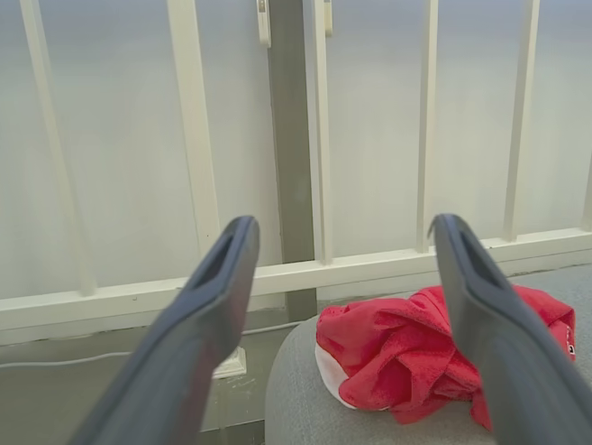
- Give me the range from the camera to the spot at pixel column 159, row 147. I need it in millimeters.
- around 953 millimeters
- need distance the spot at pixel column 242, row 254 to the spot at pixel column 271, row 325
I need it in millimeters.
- around 918 millimeters
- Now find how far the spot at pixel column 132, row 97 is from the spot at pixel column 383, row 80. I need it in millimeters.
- around 531 millimeters
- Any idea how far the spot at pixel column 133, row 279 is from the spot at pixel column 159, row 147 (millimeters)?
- around 311 millimeters
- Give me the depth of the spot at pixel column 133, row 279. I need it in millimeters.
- around 1041 millimeters
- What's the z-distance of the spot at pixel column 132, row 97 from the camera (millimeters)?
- around 911 millimeters
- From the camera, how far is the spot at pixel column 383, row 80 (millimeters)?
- around 942 millimeters
